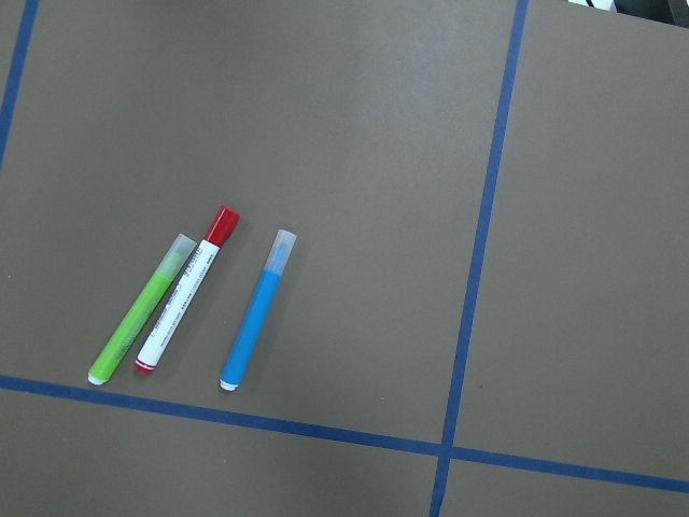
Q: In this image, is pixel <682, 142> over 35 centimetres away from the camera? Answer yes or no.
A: yes
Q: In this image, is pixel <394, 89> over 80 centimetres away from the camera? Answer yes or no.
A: no
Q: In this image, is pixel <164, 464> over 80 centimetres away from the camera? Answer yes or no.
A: no
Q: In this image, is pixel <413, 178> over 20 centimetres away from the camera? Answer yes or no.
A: yes
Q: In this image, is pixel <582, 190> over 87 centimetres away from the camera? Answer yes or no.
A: no
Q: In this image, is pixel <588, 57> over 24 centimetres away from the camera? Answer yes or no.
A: yes
